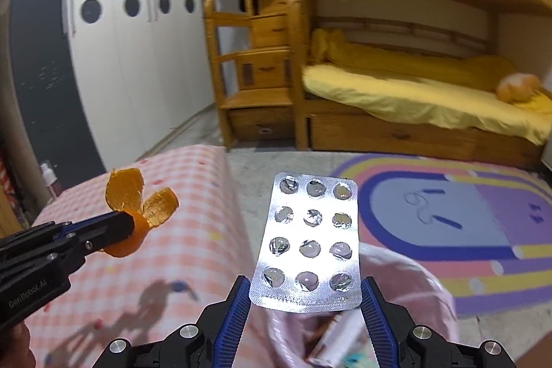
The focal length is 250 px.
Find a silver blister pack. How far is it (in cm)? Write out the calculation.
Position in the image: (307, 266)
Edge pixels: (263, 239), (358, 249)
Apparent size = sqrt((358 - 263)**2 + (249 - 239)**2) = 96 px
Real size ~ 5.7 cm
Depth = focal length * real size / apparent size = 250 * 5.7 / 96 = 14.8 cm
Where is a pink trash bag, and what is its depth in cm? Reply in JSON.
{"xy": [405, 283], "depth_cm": 41.2}
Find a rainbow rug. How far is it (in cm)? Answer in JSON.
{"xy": [492, 231], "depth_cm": 79.3}
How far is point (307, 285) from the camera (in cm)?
13.4
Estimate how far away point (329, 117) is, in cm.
118.3
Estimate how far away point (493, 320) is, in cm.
53.7
